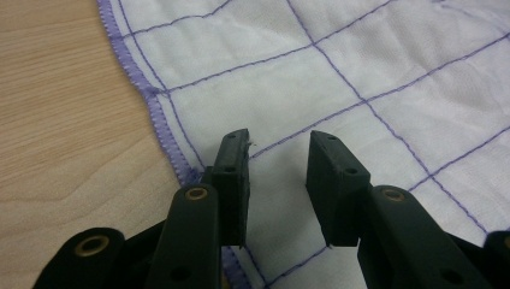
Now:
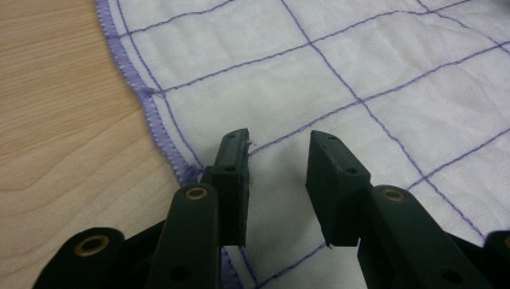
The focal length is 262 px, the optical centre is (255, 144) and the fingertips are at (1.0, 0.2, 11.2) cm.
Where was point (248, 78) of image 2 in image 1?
[252, 78]
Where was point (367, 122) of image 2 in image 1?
[371, 122]
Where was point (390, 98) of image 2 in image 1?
[393, 98]
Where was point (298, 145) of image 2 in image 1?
[302, 145]
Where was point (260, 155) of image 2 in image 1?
[264, 156]
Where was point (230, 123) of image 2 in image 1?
[234, 123]
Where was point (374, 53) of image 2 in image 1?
[378, 51]
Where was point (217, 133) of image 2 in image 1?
[220, 133]
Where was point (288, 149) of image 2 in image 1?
[291, 150]
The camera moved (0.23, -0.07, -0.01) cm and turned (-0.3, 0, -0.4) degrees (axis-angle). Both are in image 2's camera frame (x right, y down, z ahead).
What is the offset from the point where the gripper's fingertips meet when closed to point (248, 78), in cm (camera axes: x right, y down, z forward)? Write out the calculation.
Match in image 1: (252, 78)
Lens distortion: small
With the camera's turn undone = (252, 78) rotated by (0.3, 0, 0.4) degrees = (252, 77)
Parallax in x = 252 - 248 = 4 px, too small to triangulate
Estimated depth ~ 13.6 cm
Right of the camera = (x - centre x) * depth / focal length = (248 - 255) * 13.6 / 262 = -0.4 cm
Down from the camera = (y - centre y) * depth / focal length = (78 - 144) * 13.6 / 262 = -3.4 cm
From the fingertips = (right, down, depth) - fingertips = (-0.4, -3.4, 13.6) - (1.0, 0.2, 11.2) = (-1.4, -3.6, 2.4) cm
Between the fingers? no
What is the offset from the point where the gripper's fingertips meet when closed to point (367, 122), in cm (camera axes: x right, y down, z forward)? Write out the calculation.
Match in image 1: (371, 122)
Lens distortion: small
With the camera's turn undone = (371, 122) rotated by (0.3, 0, 0.4) degrees = (371, 121)
Parallax in x = 371 - 367 = 4 px, too small to triangulate
Estimated depth ~ 13.0 cm
Right of the camera = (x - centre x) * depth / focal length = (367 - 255) * 13.0 / 262 = 5.6 cm
Down from the camera = (y - centre y) * depth / focal length = (122 - 144) * 13.0 / 262 = -1.1 cm
From the fingertips = (right, down, depth) - fingertips = (5.6, -1.1, 13.0) - (1.0, 0.2, 11.2) = (4.6, -1.3, 1.8) cm
Between the fingers? no
